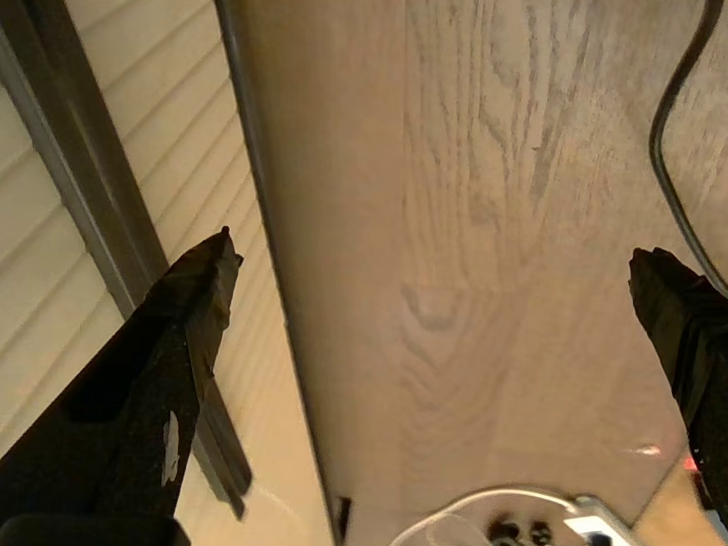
How far does pixel [295, 304] lie from the point of view of this shot?
Answer: ~60.9 cm.
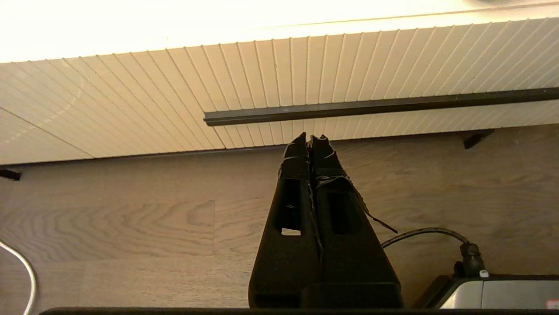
How far does pixel [83, 237] lie from the point of view of this shot?
Answer: ~68.5 cm.
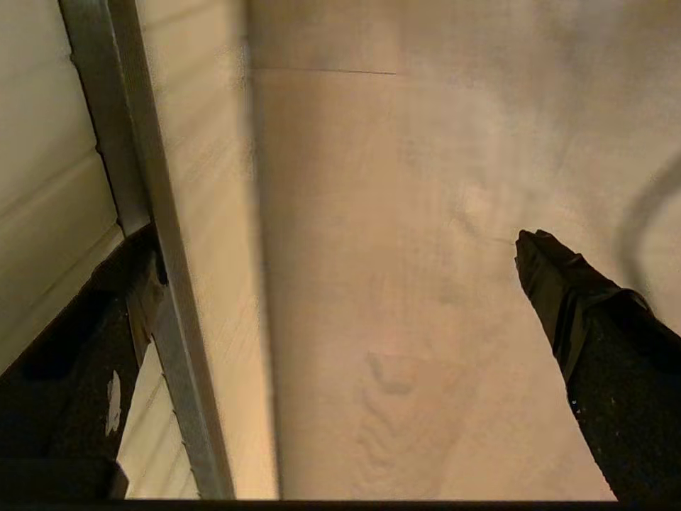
How far does pixel [639, 280] lie from the point of view of this shot?
Answer: ~44.0 cm.
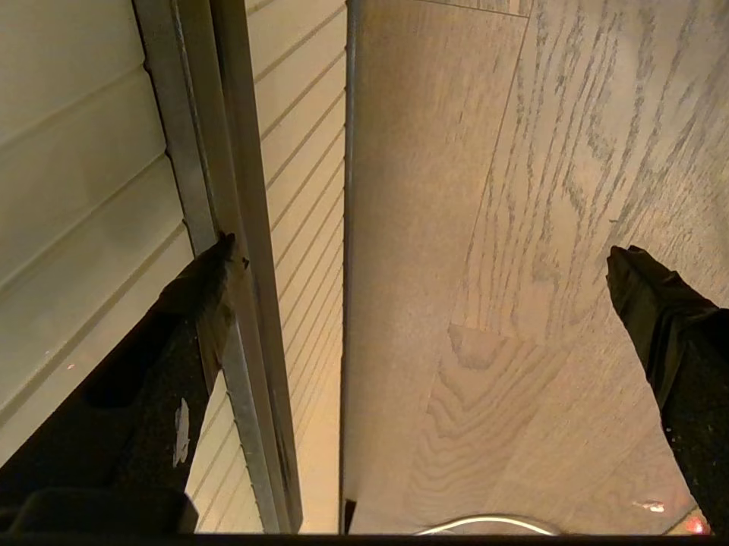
How far does pixel [235, 420] lie from the point of view of this shot?
Answer: ~20.6 cm.
